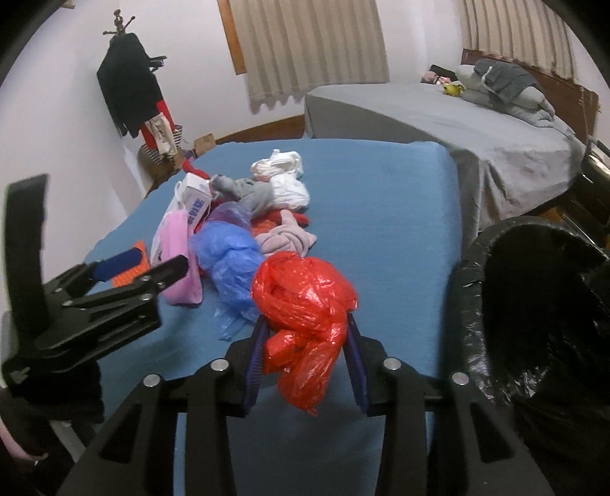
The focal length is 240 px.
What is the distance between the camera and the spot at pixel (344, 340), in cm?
10.4 cm.
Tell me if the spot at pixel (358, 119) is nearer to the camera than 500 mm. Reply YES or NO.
NO.
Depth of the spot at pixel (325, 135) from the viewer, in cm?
161.8 cm.
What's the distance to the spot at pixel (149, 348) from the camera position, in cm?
17.6 cm.
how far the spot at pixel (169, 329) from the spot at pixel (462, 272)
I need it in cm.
26.3 cm.
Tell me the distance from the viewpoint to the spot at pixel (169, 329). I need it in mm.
188 mm.
